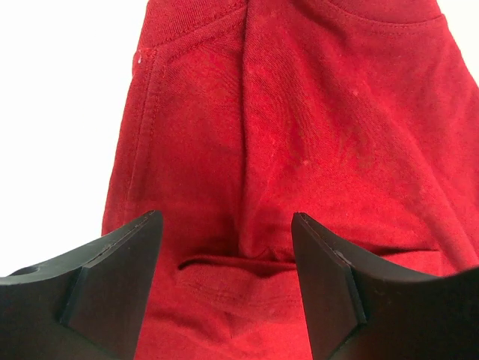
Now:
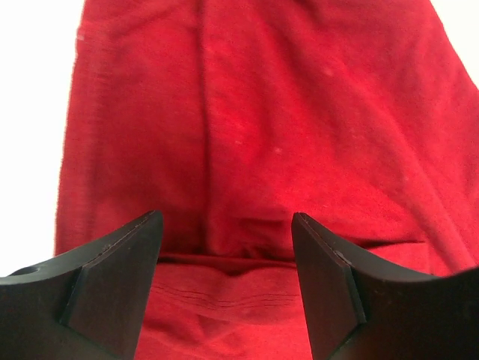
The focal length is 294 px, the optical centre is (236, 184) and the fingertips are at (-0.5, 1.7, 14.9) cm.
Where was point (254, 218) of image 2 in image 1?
[281, 224]
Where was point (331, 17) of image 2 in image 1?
[358, 43]
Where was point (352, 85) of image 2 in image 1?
[375, 104]
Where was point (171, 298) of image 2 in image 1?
[205, 296]
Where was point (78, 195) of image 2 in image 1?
[126, 200]
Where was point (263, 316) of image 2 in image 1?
[287, 316]
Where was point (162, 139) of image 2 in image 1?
[204, 151]
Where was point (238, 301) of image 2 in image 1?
[265, 300]
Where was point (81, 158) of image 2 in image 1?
[130, 167]
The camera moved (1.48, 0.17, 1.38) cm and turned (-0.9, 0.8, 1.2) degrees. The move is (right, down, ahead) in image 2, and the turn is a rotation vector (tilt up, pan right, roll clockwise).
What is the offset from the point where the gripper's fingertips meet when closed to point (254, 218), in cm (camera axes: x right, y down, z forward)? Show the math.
In image 1: (281, 224)
Lens distortion: small
Corrected for the turn = (281, 224) rotated by (0.9, -0.8, -1.2) degrees = (277, 218)
Disparity in x = 277 - 254 = 23 px
Pixels from centre = 277 - 236 = 41 px
Depth = (focal length * move right - pixels from centre * move ahead) / disparity = (294 * 1.48 - 41 * 1.38) / 23 = (435.12 - 56.58) / 23 = 378.54 / 23 = 16.5 cm
Right of the camera = (x - centre x) * depth / focal length = (254 - 236) * 16.5 / 294 = 1.0 cm
Down from the camera = (y - centre y) * depth / focal length = (218 - 184) * 16.5 / 294 = 1.9 cm
Offset = (right, down, depth) - fingertips = (1.0, 1.9, 16.5) - (-0.5, 1.7, 14.9) = (1.5, 0.2, 1.6) cm
Would closing now pinch that exact spot? maybe
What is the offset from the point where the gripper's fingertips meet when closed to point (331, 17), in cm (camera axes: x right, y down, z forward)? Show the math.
In image 1: (358, 43)
Lens distortion: small
Corrected for the turn = (358, 43) rotated by (0.9, -0.8, -1.2) degrees = (351, 36)
Disparity in x = 351 - 331 = 20 px
Pixels from centre = 351 - 236 = 115 px
Depth = (focal length * move right - pixels from centre * move ahead) / disparity = (294 * 1.48 - 115 * 1.38) / 20 = (435.12 - 158.7) / 20 = 276.42 / 20 = 13.8 cm
Right of the camera = (x - centre x) * depth / focal length = (331 - 236) * 13.8 / 294 = 4.5 cm
Down from the camera = (y - centre y) * depth / focal length = (17 - 184) * 13.8 / 294 = -7.8 cm
Offset = (right, down, depth) - fingertips = (4.5, -7.8, 13.8) - (-0.5, 1.7, 14.9) = (5.0, -9.5, -1.1) cm
Would closing now pinch that exact spot? no
